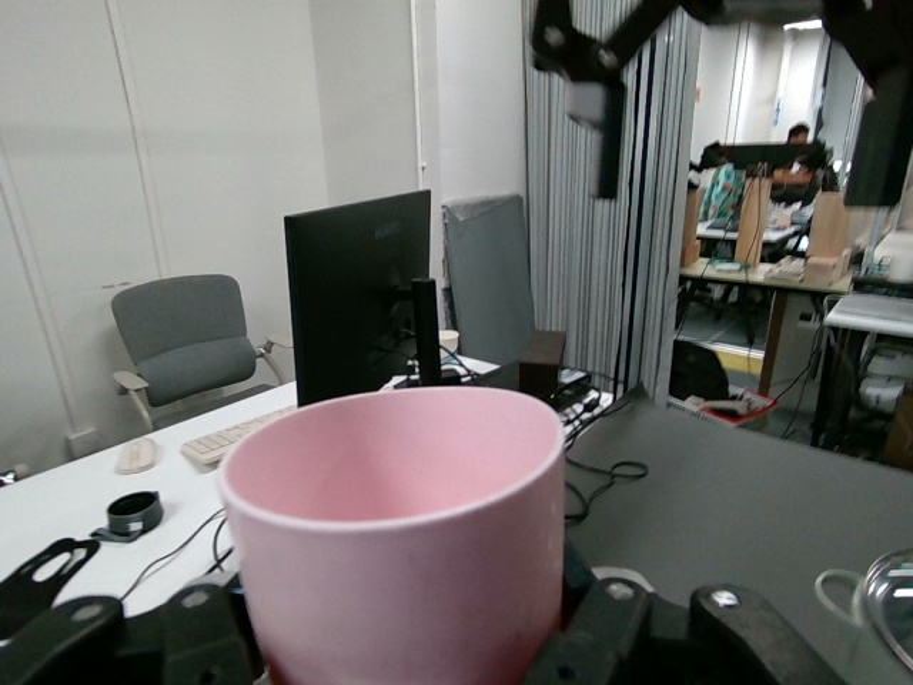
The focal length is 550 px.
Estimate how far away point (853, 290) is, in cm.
207.7
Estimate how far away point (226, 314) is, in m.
2.135
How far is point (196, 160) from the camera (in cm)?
212.6
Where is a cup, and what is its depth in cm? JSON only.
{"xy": [393, 528], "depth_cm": 8.0}
